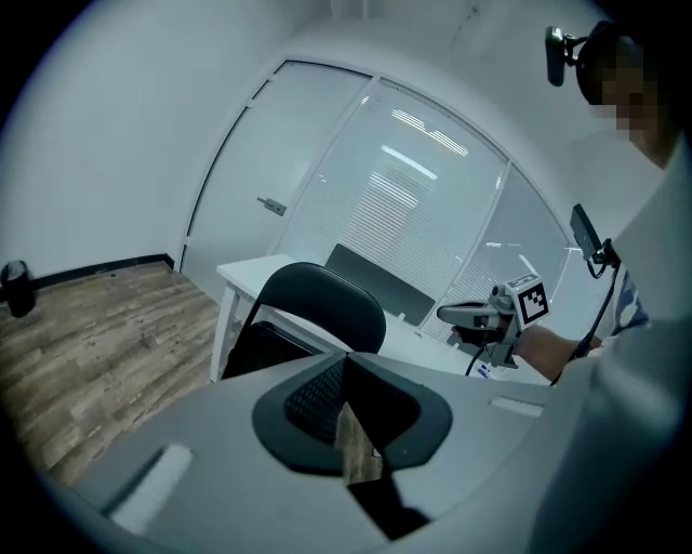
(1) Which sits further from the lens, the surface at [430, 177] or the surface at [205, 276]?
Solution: the surface at [205, 276]
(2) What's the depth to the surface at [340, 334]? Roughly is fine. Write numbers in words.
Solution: twenty-one inches
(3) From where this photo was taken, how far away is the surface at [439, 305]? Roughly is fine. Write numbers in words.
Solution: forty-three inches
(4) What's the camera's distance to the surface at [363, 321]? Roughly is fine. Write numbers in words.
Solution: twenty-one inches
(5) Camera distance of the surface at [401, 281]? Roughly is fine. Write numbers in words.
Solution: forty-two inches
